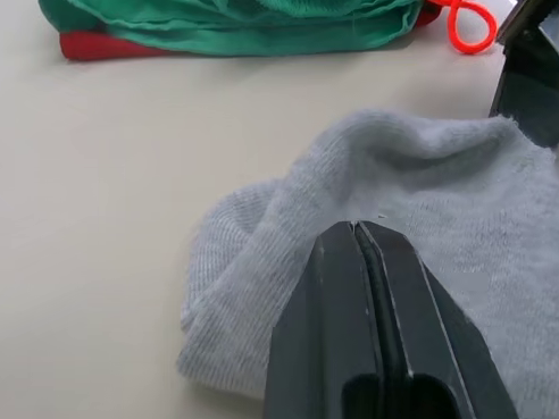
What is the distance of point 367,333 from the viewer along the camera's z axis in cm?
6.1

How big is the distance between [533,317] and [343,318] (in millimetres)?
51

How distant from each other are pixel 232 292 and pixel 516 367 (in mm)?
57

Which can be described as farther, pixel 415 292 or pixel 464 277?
pixel 464 277

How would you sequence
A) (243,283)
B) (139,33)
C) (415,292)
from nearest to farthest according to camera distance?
(415,292) → (243,283) → (139,33)

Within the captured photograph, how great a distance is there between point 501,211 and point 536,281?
0.026 meters

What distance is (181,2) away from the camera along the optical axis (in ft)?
0.847

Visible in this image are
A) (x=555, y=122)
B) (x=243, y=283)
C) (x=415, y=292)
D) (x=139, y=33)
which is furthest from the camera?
(x=139, y=33)

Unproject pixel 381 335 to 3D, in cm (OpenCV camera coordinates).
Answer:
(1.4, 1.8, 6.3)

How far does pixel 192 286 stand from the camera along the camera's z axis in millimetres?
117

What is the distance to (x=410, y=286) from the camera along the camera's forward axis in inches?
2.66

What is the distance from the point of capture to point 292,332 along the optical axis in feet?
0.214

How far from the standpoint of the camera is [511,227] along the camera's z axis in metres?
0.111

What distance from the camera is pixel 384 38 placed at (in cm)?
25.7

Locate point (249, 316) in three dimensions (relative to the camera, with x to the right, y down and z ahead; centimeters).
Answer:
(-0.6, 2.1, 9.1)

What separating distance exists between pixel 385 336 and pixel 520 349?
0.040 m

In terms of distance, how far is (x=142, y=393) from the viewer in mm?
111

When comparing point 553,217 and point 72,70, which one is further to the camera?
point 72,70

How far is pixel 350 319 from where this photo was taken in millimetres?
63

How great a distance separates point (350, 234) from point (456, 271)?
39 millimetres

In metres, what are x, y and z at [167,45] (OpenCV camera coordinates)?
(-0.064, -0.094, 0.257)
